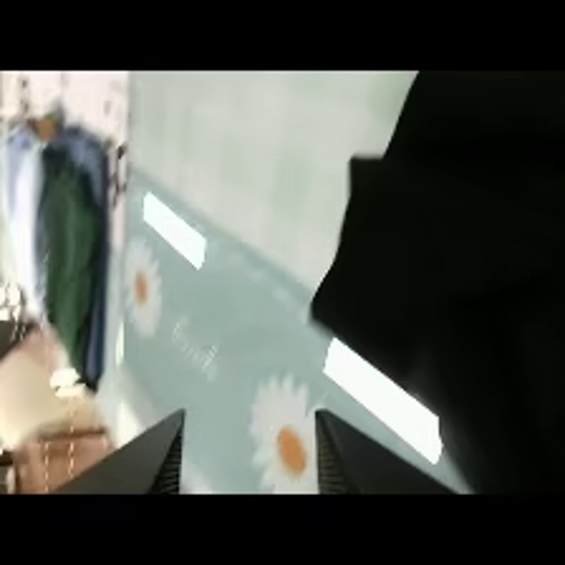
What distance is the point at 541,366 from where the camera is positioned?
0.242 metres

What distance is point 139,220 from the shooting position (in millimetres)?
653

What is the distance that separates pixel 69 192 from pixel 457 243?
2.122 feet

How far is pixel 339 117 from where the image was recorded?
33.7 cm

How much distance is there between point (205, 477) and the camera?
579 mm

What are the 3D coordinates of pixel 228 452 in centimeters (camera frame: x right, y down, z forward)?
(-1.6, 12.7, 52.7)

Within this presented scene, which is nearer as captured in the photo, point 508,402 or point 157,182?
point 508,402

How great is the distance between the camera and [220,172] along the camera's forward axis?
18.55 inches

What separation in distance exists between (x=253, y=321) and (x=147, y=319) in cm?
24.6

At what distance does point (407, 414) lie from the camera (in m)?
0.321

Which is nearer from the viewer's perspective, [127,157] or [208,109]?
[208,109]

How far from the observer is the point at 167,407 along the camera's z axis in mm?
646

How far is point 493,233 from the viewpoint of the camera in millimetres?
245

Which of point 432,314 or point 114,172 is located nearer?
point 432,314

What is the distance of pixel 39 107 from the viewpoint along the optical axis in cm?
104.3

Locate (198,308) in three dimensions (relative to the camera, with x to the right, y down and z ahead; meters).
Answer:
(-0.045, -0.005, 0.544)

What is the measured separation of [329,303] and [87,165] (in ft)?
1.763

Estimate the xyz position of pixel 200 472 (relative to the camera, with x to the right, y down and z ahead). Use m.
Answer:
(-0.045, 0.162, 0.587)

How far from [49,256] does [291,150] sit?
63.4 centimetres

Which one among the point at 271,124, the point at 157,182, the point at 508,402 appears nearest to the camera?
the point at 508,402

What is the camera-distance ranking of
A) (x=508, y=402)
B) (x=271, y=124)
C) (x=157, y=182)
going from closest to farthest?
(x=508, y=402) → (x=271, y=124) → (x=157, y=182)

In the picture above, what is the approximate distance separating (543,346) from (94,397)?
79.6 centimetres

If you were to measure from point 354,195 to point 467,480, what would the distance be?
15.4 centimetres
